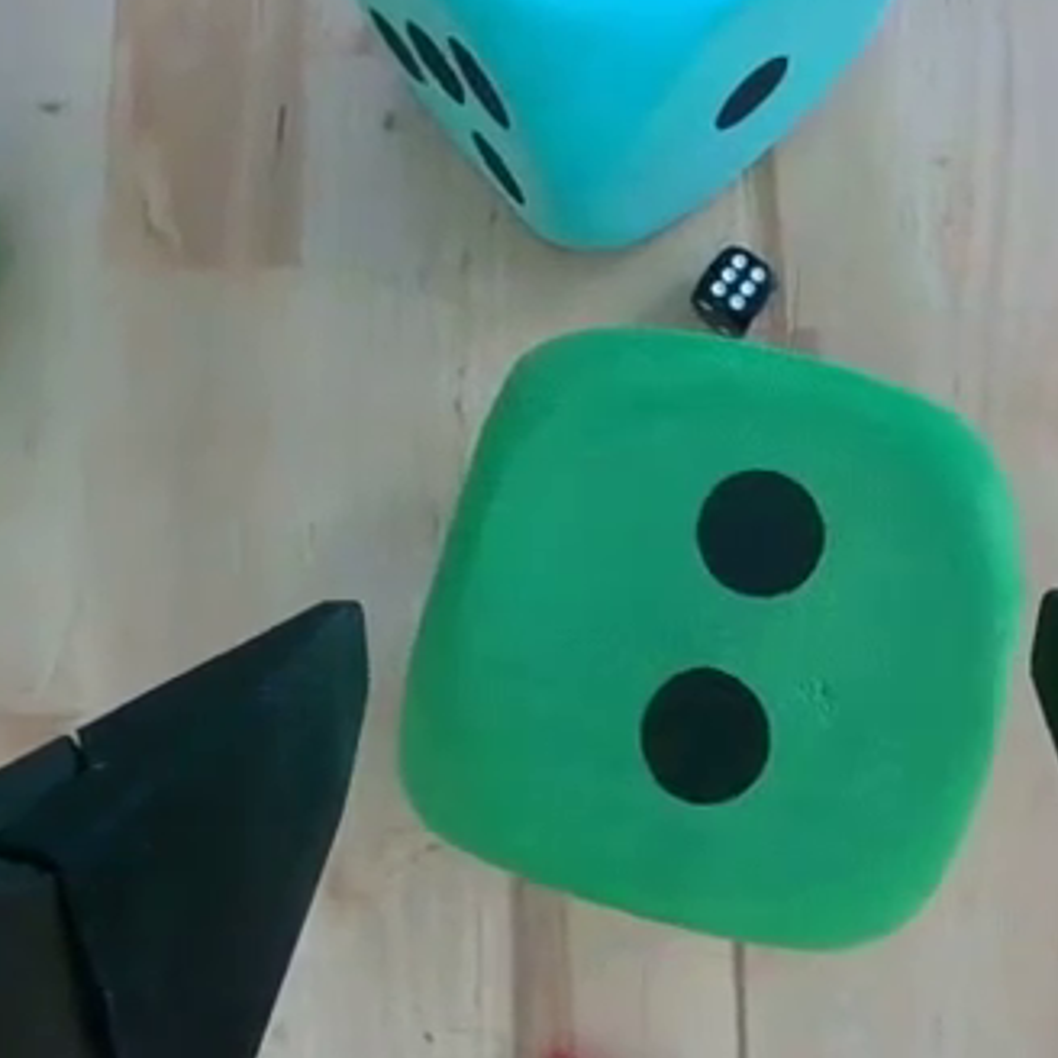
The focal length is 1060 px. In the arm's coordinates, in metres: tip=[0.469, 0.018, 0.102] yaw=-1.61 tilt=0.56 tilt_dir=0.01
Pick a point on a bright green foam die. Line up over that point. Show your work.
Bright green foam die: pixel (720, 627)
Where the gripper would land: (716, 667)
Error right in the picture ≈ 0.000 m
Error up in the picture ≈ 0.005 m
Picture right, in the arm's axes = (cos(yaw), sin(yaw)) = (cos(-1.61), sin(-1.61)) = (-0.039, -0.999)
Picture up, in the arm's axes = (-sin(yaw), cos(yaw)) = (0.999, -0.039)
Move = error right * picture right + error up * picture up = 0.000 * (-0.039, -0.999) + 0.005 * (0.999, -0.039) = (0.005, 0.000) m
Target = tip + move = (0.469, 0.018) + (0.005, 0.000) = (0.474, 0.018) m
Length of the move = sqrt(0.005^2 + 0.000^2) = 0.005 m
Lined up already (within 0.02 m)? 0.005 < 0.02, so yes
